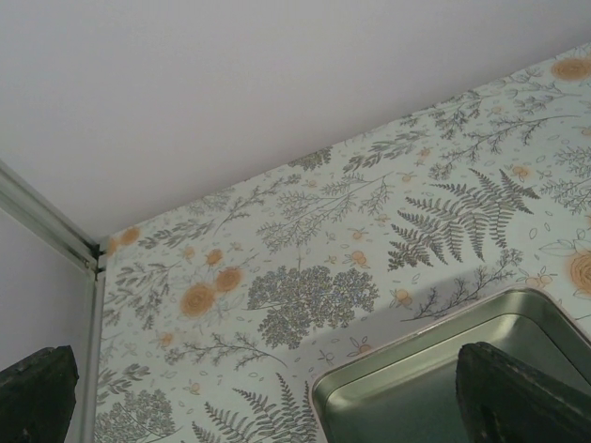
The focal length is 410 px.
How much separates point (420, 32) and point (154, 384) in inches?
18.24

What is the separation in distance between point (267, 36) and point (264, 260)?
0.234 m

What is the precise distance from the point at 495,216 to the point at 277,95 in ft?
0.851

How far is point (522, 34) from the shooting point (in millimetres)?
491

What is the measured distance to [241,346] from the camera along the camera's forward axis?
0.388m

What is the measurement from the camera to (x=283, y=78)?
45.3 cm

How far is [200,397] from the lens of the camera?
368 millimetres

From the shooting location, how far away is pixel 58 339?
1.460ft

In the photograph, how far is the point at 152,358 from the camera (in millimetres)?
405

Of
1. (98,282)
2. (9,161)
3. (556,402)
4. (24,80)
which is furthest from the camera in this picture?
(98,282)

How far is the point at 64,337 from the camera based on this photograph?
1.495 ft

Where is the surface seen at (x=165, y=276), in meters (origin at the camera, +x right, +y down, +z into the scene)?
(-0.153, 0.065, 0.466)

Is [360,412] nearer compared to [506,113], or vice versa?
[360,412]

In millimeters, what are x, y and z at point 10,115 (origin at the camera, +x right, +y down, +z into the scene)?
(-300, -111, 398)

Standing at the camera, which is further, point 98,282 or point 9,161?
point 98,282

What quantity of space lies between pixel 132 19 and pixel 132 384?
356mm

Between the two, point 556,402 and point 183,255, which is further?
point 183,255

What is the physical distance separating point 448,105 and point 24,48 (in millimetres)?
464

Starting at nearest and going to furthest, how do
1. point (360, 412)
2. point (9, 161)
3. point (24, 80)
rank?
point (360, 412)
point (24, 80)
point (9, 161)

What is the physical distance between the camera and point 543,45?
509 mm

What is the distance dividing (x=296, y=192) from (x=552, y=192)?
25.5 centimetres

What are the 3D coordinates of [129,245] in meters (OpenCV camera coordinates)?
(-0.218, 0.032, 0.514)

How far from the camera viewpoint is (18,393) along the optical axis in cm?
6.8
